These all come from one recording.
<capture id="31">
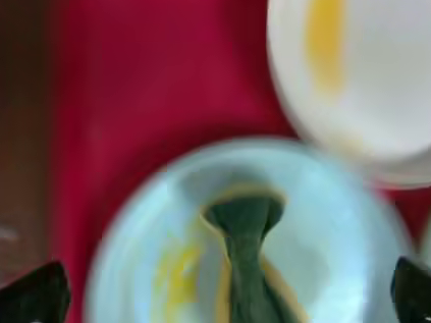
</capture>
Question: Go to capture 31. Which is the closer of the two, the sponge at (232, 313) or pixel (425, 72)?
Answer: The sponge at (232, 313).

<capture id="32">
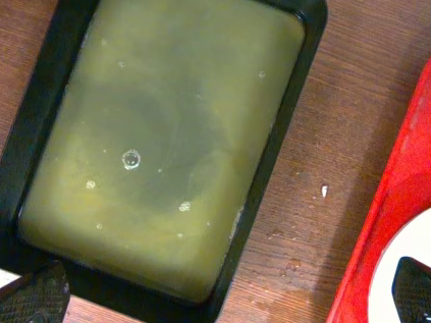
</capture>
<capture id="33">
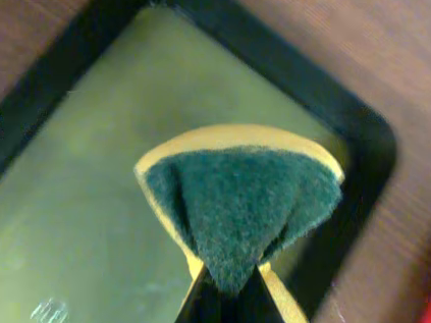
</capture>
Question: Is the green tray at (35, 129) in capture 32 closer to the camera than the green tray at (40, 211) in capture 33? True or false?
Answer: False.

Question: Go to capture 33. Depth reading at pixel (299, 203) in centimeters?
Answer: 8.5 centimeters.

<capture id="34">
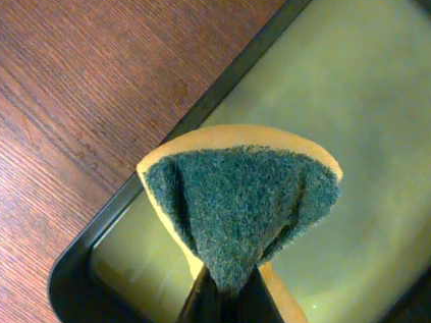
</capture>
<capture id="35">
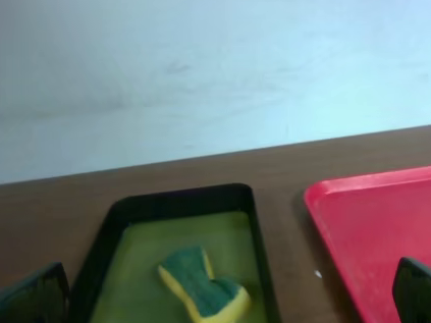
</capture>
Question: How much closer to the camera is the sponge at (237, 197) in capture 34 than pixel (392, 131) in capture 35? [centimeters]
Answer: 54.7 centimeters.

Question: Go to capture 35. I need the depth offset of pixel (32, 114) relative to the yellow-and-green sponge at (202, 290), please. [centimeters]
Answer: 29.5 centimeters.

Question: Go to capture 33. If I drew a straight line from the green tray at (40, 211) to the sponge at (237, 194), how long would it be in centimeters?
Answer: 15.3 centimeters.

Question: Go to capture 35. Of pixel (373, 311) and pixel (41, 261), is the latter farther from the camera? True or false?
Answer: True.

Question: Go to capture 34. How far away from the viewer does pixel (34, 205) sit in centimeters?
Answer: 20.4 centimeters.

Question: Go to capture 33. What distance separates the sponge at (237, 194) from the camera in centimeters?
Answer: 7.9 centimeters.

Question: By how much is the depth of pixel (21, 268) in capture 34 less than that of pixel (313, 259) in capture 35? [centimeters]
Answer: 15.3 centimeters.

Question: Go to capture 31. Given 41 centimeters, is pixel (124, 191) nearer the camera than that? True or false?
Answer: True.

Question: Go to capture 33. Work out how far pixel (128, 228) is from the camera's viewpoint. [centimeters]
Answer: 19.7 centimeters.

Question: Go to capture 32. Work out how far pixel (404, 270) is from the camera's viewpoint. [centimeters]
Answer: 8.7 centimeters.

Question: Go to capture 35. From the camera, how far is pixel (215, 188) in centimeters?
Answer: 44.7 centimeters.

